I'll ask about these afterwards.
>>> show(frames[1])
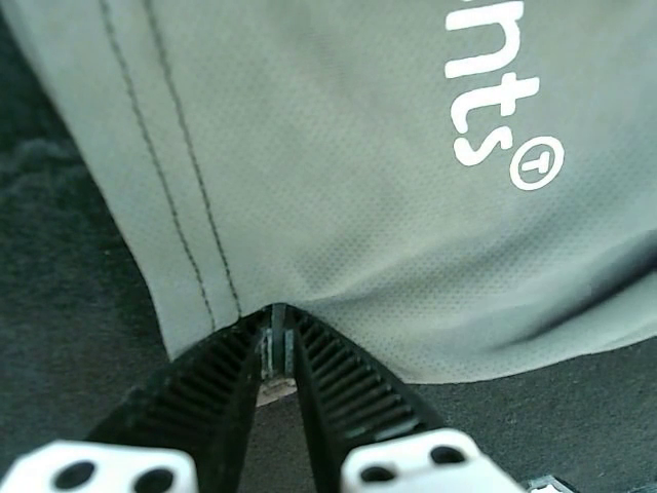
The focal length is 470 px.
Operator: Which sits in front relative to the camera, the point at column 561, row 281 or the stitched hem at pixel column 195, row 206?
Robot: the stitched hem at pixel column 195, row 206
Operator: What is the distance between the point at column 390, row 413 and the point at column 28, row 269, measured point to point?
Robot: 0.09 m
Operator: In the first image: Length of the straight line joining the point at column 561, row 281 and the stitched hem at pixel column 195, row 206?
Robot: 0.11 m
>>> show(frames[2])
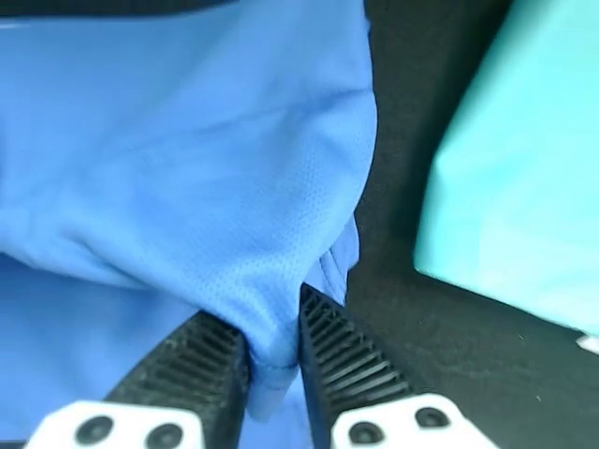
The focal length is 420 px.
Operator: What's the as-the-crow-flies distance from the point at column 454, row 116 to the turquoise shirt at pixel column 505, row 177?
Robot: 0.04 m
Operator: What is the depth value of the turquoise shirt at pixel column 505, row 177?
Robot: 0.20 m
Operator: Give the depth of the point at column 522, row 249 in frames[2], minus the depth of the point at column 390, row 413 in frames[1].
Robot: 0.11 m
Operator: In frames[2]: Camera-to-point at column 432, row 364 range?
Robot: 0.24 m
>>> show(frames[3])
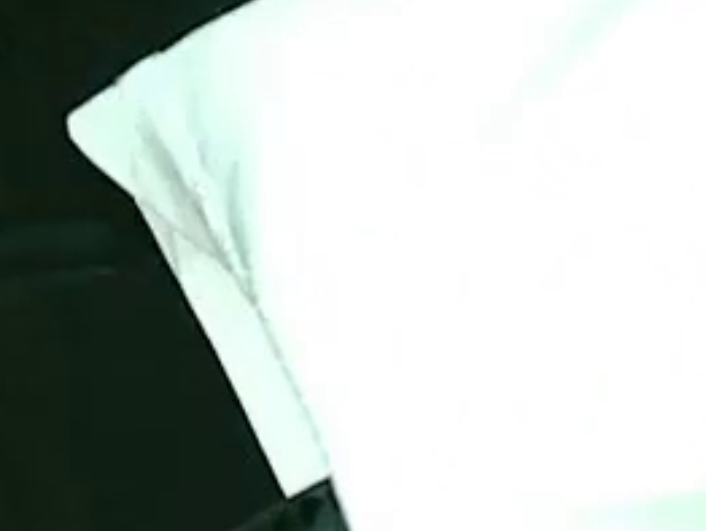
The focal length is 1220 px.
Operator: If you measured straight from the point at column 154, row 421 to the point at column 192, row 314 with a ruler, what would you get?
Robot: 0.02 m
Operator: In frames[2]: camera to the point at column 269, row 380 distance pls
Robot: 0.11 m
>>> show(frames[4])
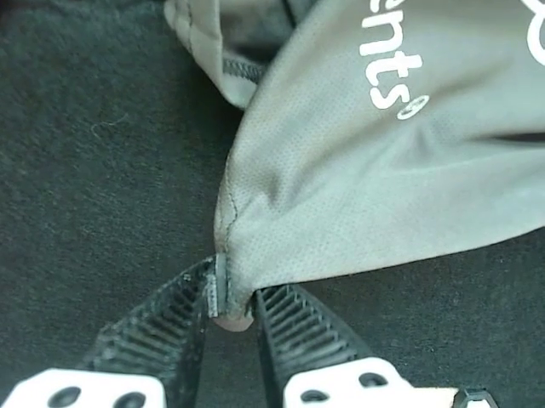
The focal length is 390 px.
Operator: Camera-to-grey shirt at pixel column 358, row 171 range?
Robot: 0.15 m
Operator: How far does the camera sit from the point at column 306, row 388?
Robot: 0.07 m
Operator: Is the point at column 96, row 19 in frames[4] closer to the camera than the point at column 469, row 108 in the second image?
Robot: yes
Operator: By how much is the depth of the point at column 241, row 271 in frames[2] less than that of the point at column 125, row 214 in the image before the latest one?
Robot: 0.10 m
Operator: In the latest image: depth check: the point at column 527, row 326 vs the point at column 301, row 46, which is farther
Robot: the point at column 527, row 326
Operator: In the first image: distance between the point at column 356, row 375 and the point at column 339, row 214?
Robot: 0.04 m
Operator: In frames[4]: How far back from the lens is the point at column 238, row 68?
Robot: 0.15 m
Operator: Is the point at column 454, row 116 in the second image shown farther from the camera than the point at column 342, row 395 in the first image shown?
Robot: yes
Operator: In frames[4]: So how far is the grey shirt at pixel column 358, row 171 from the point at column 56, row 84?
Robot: 0.13 m
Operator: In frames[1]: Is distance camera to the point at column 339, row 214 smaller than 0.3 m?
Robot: yes
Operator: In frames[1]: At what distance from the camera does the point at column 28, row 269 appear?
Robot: 0.11 m
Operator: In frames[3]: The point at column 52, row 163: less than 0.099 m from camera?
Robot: no
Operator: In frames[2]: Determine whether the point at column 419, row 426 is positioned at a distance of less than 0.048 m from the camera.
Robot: no
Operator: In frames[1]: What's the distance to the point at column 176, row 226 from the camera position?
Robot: 0.10 m
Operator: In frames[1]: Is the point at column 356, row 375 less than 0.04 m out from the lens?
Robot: no
